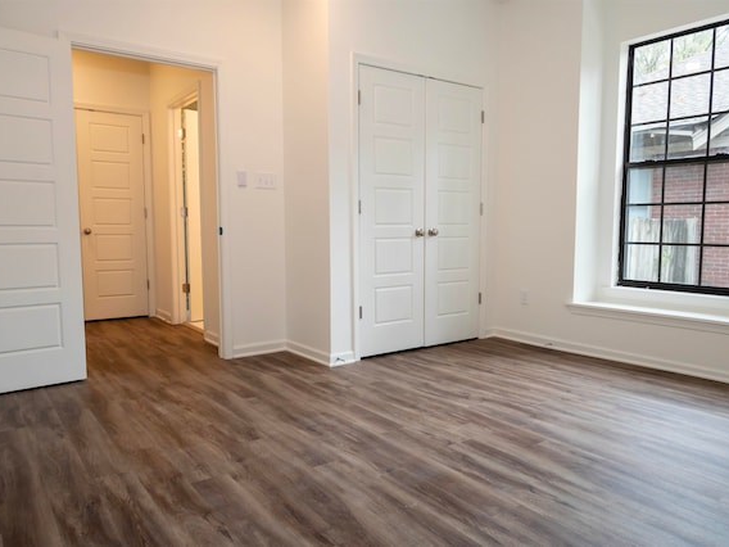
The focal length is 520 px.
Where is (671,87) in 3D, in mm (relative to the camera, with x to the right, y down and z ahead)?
(2404, -1450, 4021)

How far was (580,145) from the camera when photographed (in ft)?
14.1

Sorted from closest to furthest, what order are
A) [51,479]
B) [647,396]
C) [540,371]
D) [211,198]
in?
[51,479] → [647,396] → [540,371] → [211,198]

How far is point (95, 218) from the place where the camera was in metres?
5.77

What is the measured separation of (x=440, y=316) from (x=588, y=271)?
1324 mm

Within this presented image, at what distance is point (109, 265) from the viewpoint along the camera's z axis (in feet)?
19.2

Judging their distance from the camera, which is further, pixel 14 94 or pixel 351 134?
pixel 351 134

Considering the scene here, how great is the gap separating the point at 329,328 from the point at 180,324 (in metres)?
2.39

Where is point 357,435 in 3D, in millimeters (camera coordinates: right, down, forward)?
(-34, 810, 2601)

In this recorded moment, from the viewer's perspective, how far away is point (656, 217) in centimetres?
414

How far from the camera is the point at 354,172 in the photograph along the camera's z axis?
3.95 meters

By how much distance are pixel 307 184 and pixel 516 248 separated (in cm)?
204

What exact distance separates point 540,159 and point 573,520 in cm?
342

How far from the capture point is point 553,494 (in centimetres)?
199

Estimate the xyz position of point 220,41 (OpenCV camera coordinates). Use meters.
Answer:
(-1.09, -1.75, 3.97)

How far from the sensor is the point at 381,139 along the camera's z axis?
4.09m

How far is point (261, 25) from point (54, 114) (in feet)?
5.57

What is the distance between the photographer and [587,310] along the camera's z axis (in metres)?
4.24

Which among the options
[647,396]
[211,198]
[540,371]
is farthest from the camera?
[211,198]

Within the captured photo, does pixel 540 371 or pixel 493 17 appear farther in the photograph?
pixel 493 17

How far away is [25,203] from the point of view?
10.7 feet

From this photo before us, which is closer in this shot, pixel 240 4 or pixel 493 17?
pixel 240 4

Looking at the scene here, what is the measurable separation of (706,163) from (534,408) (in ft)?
7.83
